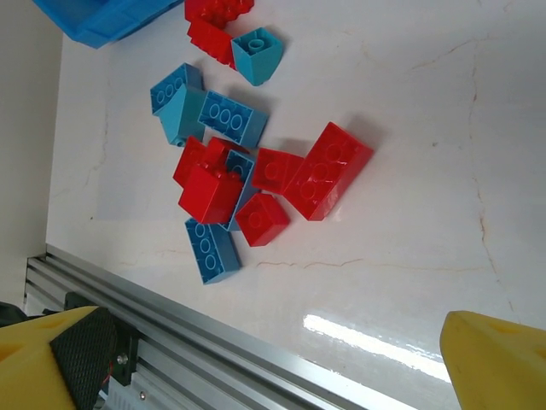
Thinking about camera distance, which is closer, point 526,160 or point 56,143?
point 526,160

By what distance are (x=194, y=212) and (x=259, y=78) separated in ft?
0.417

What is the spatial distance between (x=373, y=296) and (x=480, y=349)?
15.6cm

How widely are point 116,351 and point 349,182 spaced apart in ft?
1.185

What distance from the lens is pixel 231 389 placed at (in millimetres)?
309

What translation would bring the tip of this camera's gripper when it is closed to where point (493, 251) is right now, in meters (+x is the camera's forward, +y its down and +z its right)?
(0.093, -0.007, 0.124)

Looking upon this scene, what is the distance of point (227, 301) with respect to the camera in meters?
0.315

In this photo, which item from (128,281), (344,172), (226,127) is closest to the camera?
(344,172)

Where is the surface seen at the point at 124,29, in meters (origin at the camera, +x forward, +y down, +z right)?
(0.408, -0.215, -0.181)

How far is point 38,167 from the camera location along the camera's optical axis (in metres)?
0.661

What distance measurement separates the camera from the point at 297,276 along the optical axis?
268mm

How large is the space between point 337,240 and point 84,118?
18.68 inches

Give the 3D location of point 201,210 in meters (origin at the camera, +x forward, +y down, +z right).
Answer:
(0.262, 0.004, -0.054)

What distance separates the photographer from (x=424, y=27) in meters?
0.215

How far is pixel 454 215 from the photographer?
200 mm

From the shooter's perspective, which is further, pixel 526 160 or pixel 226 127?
pixel 226 127

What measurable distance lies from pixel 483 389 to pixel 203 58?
14.14 inches

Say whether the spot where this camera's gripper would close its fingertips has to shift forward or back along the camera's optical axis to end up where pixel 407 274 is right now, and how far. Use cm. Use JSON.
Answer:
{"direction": "forward", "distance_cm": 12.2}

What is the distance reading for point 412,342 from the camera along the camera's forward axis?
0.212 m

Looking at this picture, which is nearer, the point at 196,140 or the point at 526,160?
the point at 526,160

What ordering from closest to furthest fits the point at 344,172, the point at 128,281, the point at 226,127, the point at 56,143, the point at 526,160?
the point at 526,160
the point at 344,172
the point at 226,127
the point at 128,281
the point at 56,143

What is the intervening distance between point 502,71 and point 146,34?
15.80 inches

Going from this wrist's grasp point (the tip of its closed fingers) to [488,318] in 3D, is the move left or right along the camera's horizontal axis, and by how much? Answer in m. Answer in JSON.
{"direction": "right", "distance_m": 0.054}

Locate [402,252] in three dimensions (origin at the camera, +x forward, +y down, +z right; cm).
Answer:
(21.8, 3.1, 8.5)

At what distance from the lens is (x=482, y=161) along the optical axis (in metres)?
0.192

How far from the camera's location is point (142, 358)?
40.2 cm

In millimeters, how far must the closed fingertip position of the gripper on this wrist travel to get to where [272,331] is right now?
200
